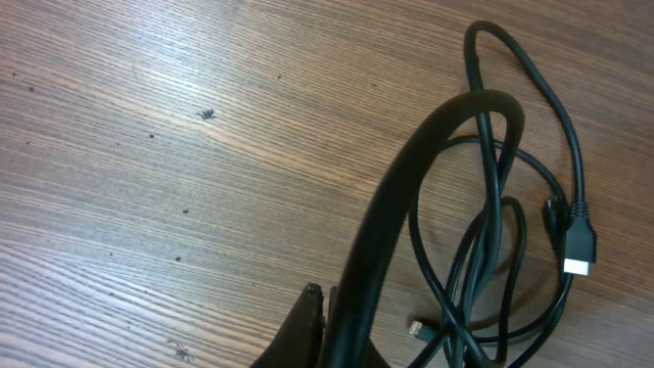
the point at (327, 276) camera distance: 0.255m
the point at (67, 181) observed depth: 0.239m
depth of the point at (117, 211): 0.243m
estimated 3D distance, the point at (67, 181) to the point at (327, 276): 0.203m
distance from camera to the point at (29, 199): 0.240m
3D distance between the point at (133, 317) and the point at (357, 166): 0.210m
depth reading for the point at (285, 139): 0.238m
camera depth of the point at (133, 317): 0.256m
